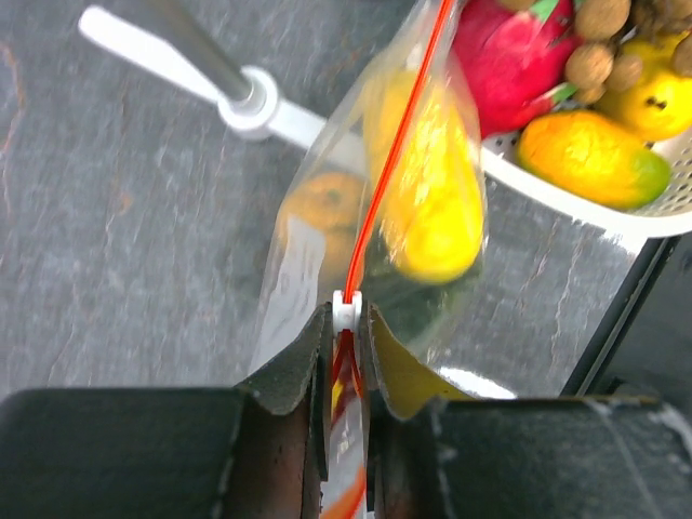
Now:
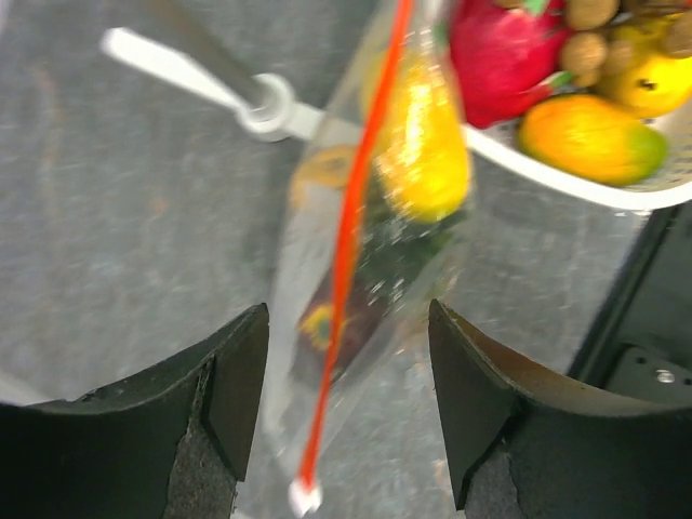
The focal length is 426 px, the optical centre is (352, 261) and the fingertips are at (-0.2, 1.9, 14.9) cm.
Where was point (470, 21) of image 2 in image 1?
[473, 23]
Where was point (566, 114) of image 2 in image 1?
[567, 130]
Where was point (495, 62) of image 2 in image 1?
[497, 69]
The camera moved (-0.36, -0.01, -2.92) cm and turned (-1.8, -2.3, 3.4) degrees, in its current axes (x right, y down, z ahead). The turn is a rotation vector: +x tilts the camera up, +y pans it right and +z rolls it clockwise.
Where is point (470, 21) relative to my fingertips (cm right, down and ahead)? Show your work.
In image 1: (473, 23)
Lens distortion: small
Without the rotation = (473, 23) rotated by (1.8, 2.3, -3.4) degrees = (479, -5)
Shift in y = -5 - 21 = -26 px
Pixels from centre = -5 - 261 = -266 px
Depth = (focal length * move down - pixels from centre * move ahead) / shift = (426 * (-0.01) - (-266) * (-2.92)) / (-26) = (-4.26 - 776.72) / (-26) = -780.98 / (-26) = 30.0 cm
Right of the camera: about 8.5 cm
Down from the camera: about -17.2 cm
Offset = (right, down, depth) - fingertips = (8.5, -17.2, 30.0) - (-0.2, 1.9, 14.9) = (8.7, -19.1, 15.1) cm
Between the fingers? no
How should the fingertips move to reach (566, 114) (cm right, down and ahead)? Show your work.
In image 1: (567, 130)
Lens distortion: small
Without the rotation = (567, 130) rotated by (1.8, 2.3, -3.4) degrees = (582, 99)
Shift in x = 582 - 566 = 16 px
Pixels from centre = 582 - 352 = 230 px
Depth = (focal length * move right - pixels from centre * move ahead) / shift = (426 * (-0.36) - 230 * (-2.92)) / 16 = (-153.36 - (-671.6)) / 16 = 518.24 / 16 = 32.4 cm
Right of the camera: about 16.5 cm
Down from the camera: about -11.4 cm
Offset = (right, down, depth) - fingertips = (16.5, -11.4, 32.4) - (-0.2, 1.9, 14.9) = (16.7, -13.3, 17.5) cm
Between the fingers? no
